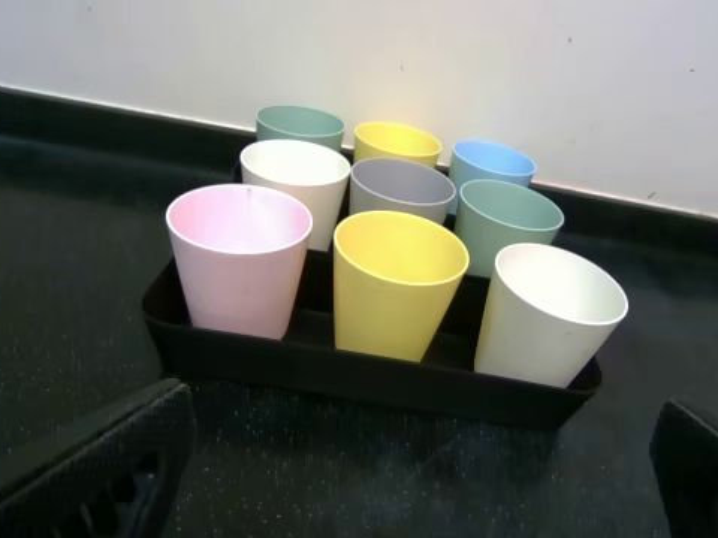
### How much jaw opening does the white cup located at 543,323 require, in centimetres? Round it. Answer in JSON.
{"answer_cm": 6}

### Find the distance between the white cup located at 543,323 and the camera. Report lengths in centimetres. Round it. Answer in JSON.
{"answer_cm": 25}

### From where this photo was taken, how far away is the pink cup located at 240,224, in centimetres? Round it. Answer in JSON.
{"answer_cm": 30}

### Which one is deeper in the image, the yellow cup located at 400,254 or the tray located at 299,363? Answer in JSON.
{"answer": "yellow cup"}

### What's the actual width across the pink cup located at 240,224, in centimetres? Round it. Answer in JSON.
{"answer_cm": 7}

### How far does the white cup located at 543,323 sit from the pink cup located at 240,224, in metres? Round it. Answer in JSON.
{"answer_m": 0.19}

